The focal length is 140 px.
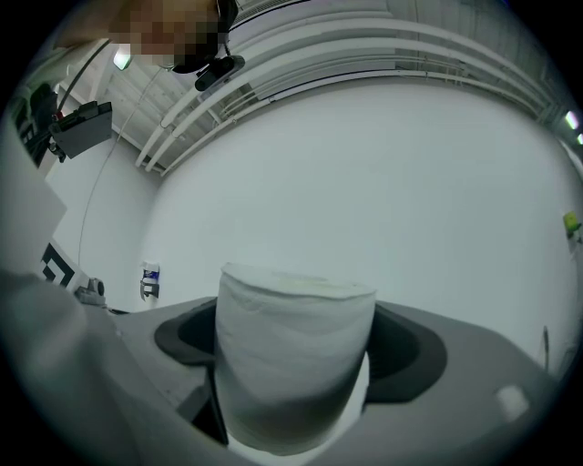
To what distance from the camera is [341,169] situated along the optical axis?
18.41 inches

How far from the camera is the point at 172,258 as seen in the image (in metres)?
0.718

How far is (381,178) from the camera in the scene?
15.44 inches

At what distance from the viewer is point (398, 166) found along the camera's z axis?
1.245 ft

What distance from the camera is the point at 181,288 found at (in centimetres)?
58.6

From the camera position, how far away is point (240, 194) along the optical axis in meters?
0.638

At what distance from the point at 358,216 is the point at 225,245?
52.2 cm

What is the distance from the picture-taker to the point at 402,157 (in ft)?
1.253

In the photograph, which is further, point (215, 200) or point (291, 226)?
point (215, 200)

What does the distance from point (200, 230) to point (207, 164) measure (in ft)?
2.360

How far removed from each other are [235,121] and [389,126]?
137.7cm

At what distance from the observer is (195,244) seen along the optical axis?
25.74 inches

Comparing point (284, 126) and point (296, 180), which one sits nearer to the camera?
point (296, 180)

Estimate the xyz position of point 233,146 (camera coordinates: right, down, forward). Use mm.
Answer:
(-449, -654, 917)

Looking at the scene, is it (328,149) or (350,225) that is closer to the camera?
(350,225)

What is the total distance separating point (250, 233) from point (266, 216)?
9.0 cm

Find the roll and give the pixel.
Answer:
(296, 356)

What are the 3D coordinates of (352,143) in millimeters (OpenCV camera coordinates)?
(254, -373, 495)
